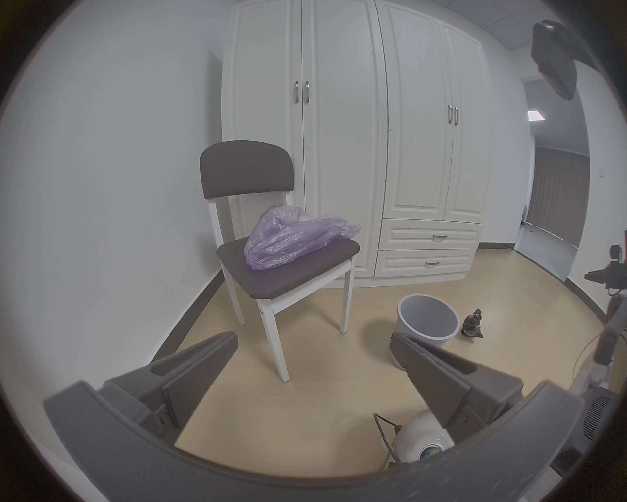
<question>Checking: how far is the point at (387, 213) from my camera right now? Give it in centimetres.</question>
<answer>82.4</answer>
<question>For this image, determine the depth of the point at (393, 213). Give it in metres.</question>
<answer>0.821</answer>
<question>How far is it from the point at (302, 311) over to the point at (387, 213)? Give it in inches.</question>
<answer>26.6</answer>
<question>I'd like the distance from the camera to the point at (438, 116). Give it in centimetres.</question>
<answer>58.8</answer>
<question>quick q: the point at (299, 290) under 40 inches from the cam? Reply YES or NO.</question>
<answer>YES</answer>
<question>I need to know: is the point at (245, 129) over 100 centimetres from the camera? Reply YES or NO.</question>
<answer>NO</answer>
